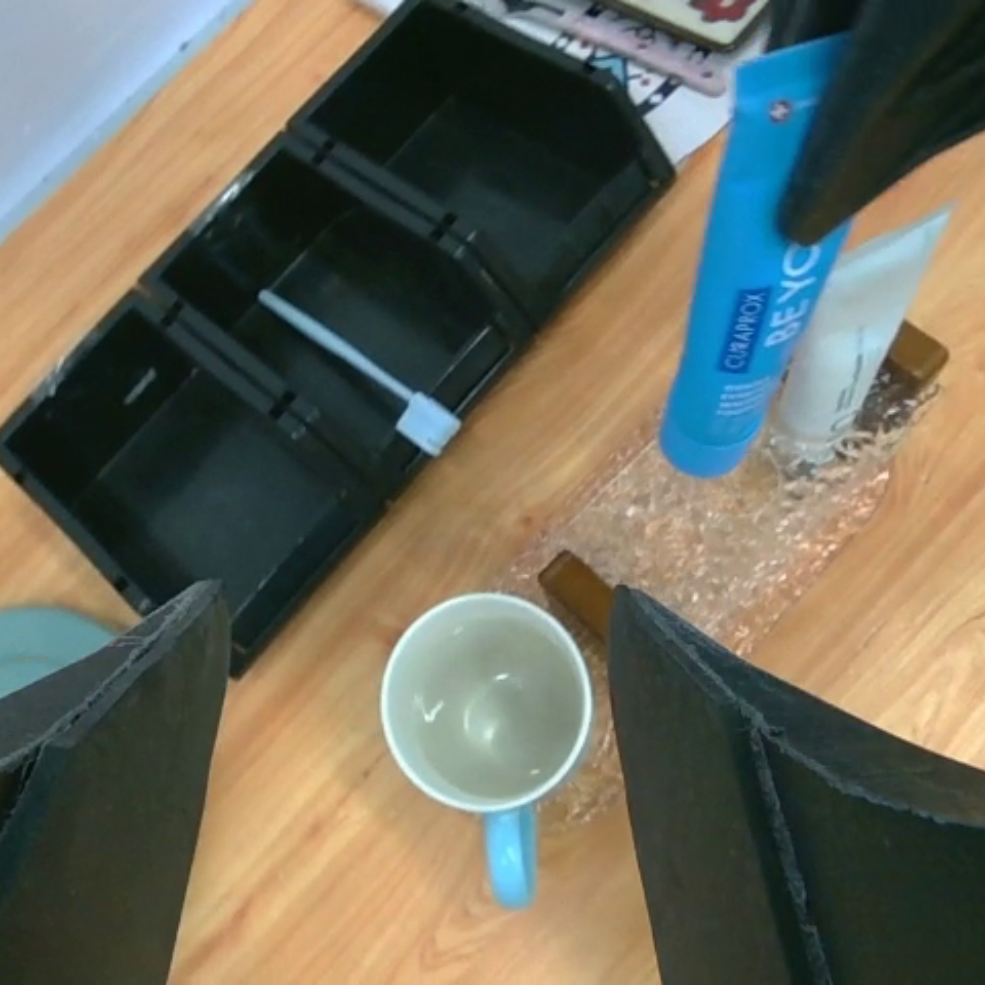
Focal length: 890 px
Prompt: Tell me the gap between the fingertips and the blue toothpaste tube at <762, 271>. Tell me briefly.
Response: About 11.4 centimeters straight-line.

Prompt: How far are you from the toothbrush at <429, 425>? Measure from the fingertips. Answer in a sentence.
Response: That's about 29.5 centimeters.

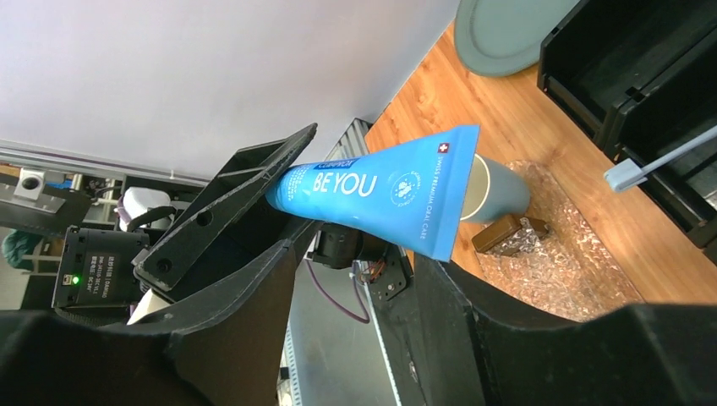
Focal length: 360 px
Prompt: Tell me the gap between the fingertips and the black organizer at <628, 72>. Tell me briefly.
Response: About 41.5 centimeters straight-line.

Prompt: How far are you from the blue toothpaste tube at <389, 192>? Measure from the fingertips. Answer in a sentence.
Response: That's about 3.3 centimeters.

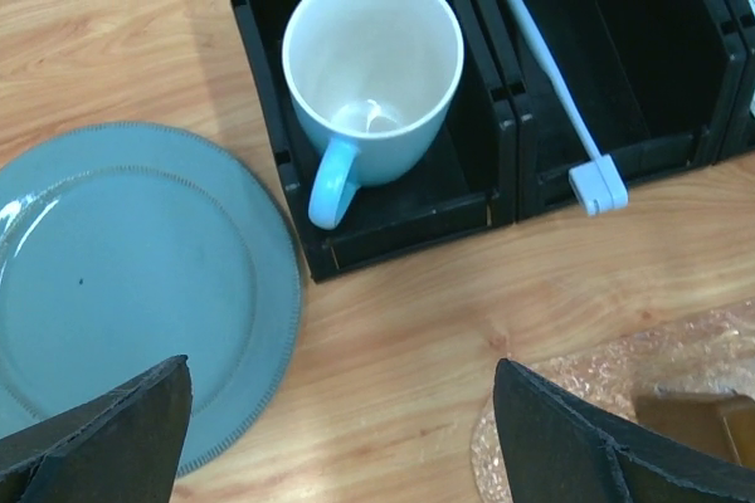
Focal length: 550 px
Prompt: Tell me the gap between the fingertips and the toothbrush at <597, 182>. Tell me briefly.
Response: About 20.8 centimeters straight-line.

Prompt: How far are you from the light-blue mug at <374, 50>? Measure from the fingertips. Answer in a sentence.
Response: That's about 21.2 centimeters.

